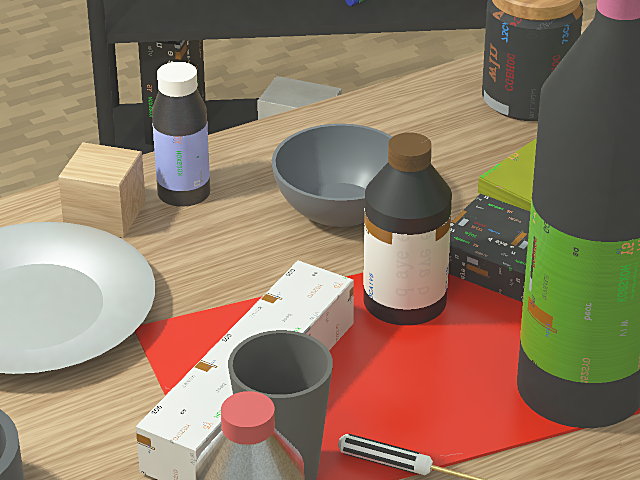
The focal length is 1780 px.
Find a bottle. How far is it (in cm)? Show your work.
Location: (407, 235)
Opposite edges: (403, 325), (410, 133)
Apparent size = √((410 − 403)² + (325 − 133)²) = 192 px
True size ≈ 14.3 cm
Distance = focal length × true size / apparent size = 1780 × 14.3 / 192 = 132.6 cm
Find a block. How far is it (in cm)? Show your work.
Location: (103, 188)
Opposite edges: (96, 228), (108, 146)
Apparent size = √((108 − 96)² + (228 − 146)²) = 83 px
True size ≈ 6.5 cm
Distance = focal length × true size / apparent size = 1780 × 6.5 / 83 = 139.4 cm
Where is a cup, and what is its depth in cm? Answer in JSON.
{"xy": [284, 374], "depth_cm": 114.7}
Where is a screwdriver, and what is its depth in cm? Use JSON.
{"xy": [392, 456], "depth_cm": 115.9}
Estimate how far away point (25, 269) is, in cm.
133.4
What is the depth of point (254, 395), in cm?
100.4
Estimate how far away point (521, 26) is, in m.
1.453
